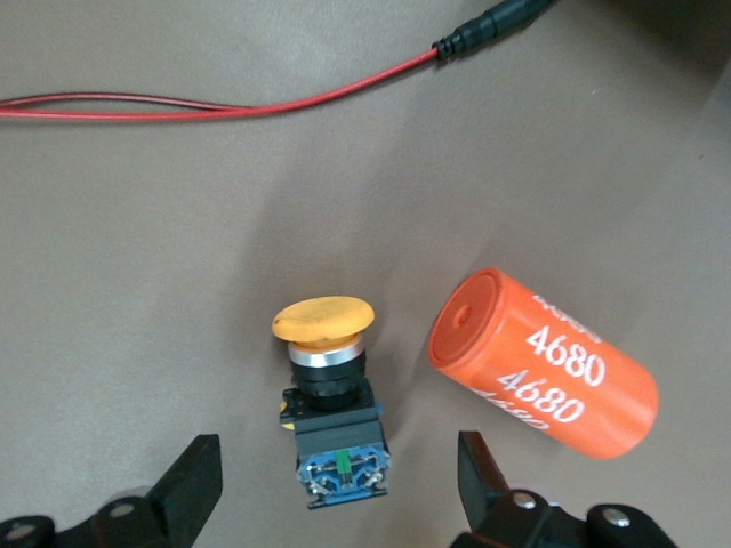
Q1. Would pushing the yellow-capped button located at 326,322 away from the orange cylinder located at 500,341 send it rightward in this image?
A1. No

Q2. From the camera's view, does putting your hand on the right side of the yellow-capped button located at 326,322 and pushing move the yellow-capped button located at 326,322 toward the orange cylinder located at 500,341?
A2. No

